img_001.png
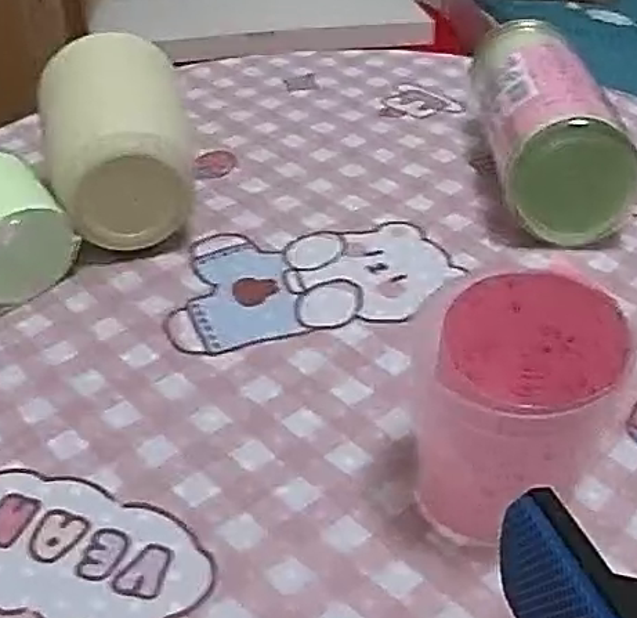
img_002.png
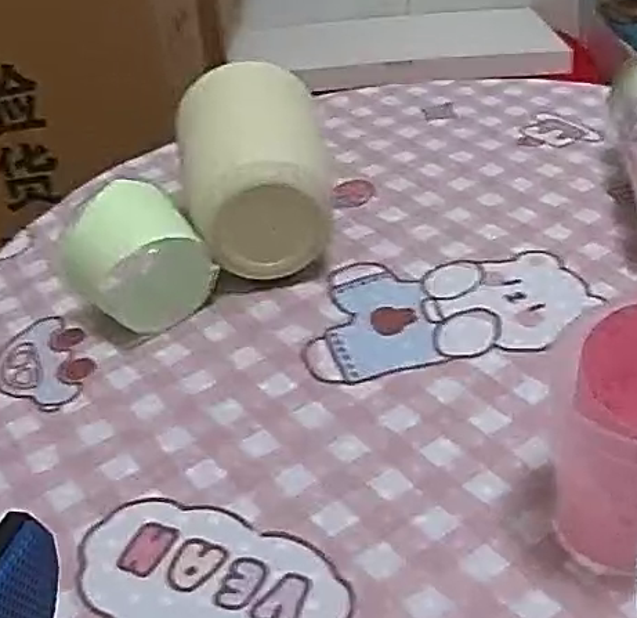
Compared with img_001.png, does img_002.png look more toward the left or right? left
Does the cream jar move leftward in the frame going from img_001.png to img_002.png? no
